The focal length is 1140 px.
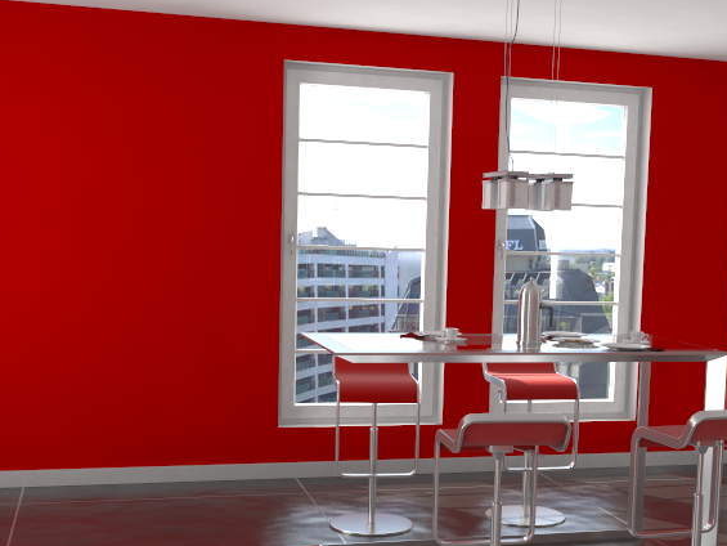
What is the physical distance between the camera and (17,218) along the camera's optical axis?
6311 millimetres

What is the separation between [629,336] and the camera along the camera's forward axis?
17.6 ft

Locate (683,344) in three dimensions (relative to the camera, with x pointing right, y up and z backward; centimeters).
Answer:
(144, -32, -503)

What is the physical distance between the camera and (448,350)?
452cm

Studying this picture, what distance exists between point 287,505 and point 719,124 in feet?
12.0

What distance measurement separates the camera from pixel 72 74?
6346 millimetres

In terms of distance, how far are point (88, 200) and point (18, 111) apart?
1.88ft

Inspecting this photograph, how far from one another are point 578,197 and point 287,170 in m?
1.84

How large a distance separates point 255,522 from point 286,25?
9.13 ft

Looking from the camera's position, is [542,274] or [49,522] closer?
[49,522]

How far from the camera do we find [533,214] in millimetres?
7096

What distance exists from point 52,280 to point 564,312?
307 cm

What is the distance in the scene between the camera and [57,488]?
6.33 metres

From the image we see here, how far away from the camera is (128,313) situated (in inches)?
254

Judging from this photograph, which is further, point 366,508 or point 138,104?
point 138,104

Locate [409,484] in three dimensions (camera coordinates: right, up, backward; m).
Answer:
(0.27, -1.23, -6.56)

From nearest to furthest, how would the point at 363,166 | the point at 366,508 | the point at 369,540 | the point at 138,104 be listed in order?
the point at 369,540
the point at 366,508
the point at 138,104
the point at 363,166

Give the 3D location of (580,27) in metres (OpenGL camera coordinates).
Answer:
(1.19, 1.34, -6.28)

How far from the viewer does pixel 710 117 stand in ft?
23.6

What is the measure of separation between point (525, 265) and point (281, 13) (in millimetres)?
2135

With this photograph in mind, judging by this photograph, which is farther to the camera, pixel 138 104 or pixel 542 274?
pixel 542 274

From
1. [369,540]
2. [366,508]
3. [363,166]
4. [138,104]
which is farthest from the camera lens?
[363,166]

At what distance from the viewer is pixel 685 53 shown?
6981 millimetres
